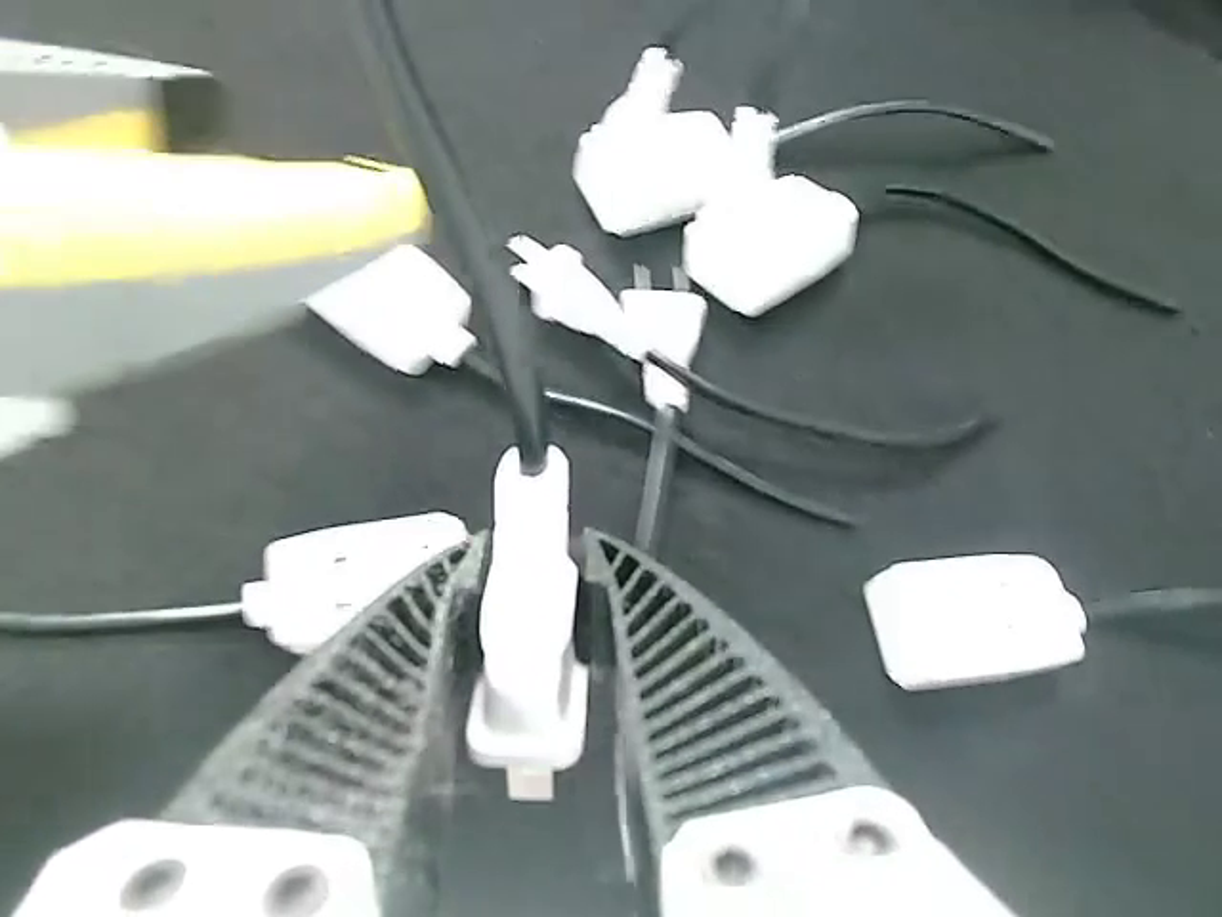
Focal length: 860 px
The overall length of the angled white plug located at [978, 619] works out to 5cm.
The angled white plug located at [978, 619] measures 3cm across.
